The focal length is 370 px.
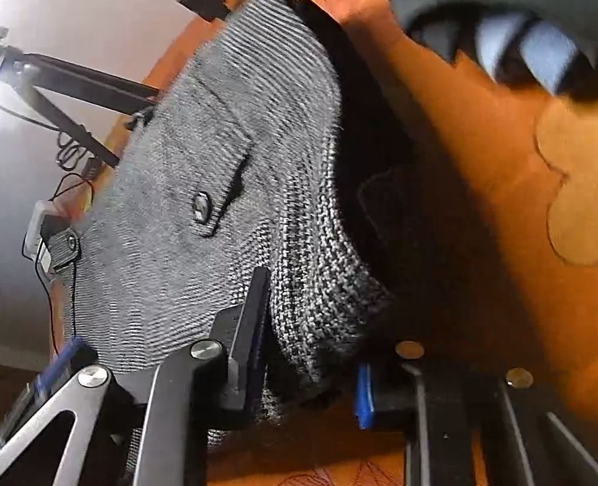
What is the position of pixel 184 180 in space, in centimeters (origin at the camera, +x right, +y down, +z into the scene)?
(-6.7, -3.5, 20.5)

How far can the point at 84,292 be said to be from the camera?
33.9cm

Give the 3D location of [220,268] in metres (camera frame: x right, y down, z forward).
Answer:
(-0.038, 0.013, 0.175)

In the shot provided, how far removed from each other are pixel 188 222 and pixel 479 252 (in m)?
0.15

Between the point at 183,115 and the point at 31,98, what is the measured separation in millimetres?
175

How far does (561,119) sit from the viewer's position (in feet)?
0.33

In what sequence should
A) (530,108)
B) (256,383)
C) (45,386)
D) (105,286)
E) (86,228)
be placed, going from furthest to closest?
(86,228) > (105,286) > (45,386) > (530,108) > (256,383)

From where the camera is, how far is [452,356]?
0.12 meters

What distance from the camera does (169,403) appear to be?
2.62 inches

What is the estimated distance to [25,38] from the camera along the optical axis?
0.30 meters

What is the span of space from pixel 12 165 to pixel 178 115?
1.538 ft

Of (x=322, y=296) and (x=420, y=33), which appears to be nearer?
(x=322, y=296)

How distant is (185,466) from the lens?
0.05m

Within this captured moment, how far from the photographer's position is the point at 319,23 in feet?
0.49

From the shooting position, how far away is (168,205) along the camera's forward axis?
0.22 meters

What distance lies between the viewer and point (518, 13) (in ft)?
0.28

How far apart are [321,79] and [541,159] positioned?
8.6cm

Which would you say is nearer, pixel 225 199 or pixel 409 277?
pixel 409 277

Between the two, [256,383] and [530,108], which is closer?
[256,383]

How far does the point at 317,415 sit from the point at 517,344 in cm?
8.7

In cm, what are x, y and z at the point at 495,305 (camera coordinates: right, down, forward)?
(6.5, 2.3, 11.0)

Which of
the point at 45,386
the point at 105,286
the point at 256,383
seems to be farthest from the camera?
the point at 105,286

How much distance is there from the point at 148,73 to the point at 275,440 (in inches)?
17.04
